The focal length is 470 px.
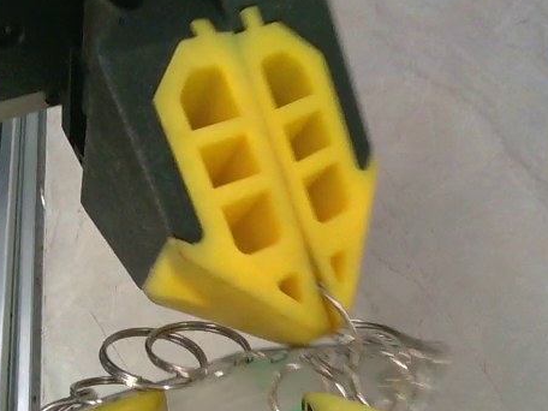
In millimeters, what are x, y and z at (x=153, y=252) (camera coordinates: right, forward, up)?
(-23, 87, -9)

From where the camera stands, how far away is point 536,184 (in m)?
0.374

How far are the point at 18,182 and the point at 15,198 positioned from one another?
14 mm

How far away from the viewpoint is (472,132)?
0.397 m

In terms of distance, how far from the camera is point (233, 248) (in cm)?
8.3

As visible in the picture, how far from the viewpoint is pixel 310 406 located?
0.082 m

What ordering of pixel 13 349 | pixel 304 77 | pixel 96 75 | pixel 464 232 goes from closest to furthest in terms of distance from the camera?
1. pixel 96 75
2. pixel 304 77
3. pixel 13 349
4. pixel 464 232

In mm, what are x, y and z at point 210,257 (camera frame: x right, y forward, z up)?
(-11, 80, -9)

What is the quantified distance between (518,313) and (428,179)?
0.110 meters

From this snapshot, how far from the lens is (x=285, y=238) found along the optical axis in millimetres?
89

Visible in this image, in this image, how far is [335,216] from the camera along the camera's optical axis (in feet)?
0.322

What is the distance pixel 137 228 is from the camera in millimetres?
89

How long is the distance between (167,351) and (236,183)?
0.677 feet

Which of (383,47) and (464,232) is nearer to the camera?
(464,232)

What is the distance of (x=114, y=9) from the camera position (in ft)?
0.257

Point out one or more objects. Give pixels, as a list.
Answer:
- keyring [340, 308]

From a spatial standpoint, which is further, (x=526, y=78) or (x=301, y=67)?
(x=526, y=78)
